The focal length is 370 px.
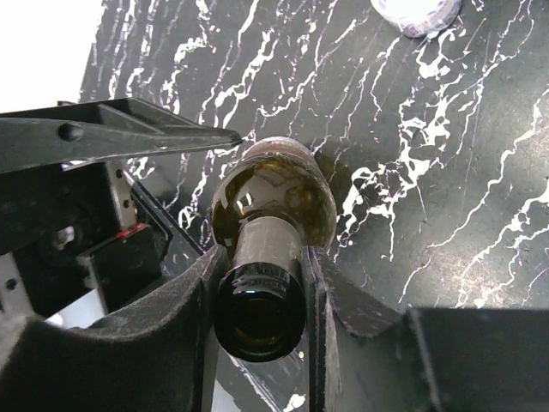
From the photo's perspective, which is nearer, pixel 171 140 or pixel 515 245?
pixel 171 140

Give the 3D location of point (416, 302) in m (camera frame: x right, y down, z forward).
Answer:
(0.127, 0.086, 0.327)

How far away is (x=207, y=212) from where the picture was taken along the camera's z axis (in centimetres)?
49.5

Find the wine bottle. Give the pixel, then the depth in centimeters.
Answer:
(274, 193), 18.7 centimeters

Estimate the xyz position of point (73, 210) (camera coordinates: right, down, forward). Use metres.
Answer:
(-0.107, 0.003, 0.201)

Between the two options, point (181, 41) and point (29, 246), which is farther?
point (181, 41)

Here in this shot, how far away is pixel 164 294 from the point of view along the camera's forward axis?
0.308ft

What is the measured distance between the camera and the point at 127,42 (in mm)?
594

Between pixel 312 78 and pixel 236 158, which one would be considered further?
pixel 236 158

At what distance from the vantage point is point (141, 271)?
9.74 inches

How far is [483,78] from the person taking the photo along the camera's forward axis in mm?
287

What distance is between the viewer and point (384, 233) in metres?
0.34

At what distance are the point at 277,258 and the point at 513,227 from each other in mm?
234

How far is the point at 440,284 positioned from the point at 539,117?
151mm

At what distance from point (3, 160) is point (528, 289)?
337 mm

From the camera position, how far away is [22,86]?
665mm

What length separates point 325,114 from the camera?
377 millimetres

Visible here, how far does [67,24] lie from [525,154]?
72.0 centimetres
